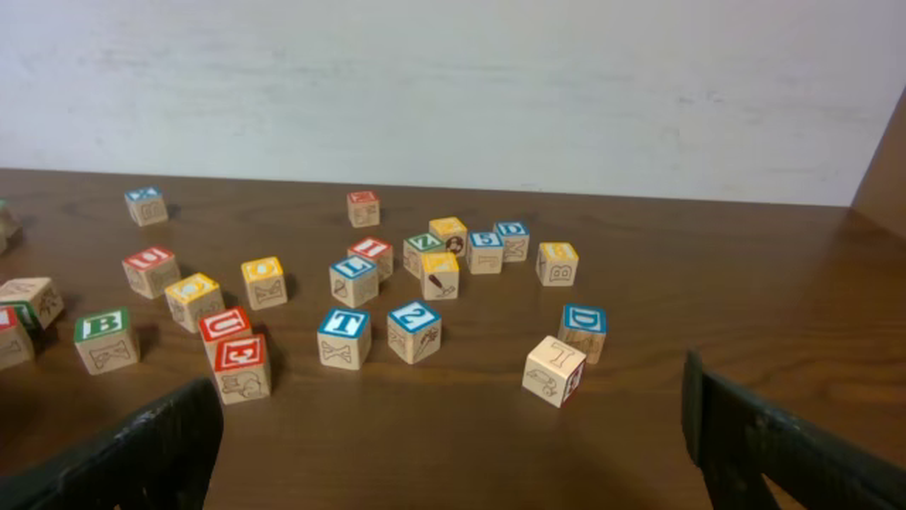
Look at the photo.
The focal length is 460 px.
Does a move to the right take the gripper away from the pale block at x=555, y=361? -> No
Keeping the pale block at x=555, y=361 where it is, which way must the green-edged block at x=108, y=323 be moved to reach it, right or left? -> right
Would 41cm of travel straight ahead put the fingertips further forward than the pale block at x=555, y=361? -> Yes
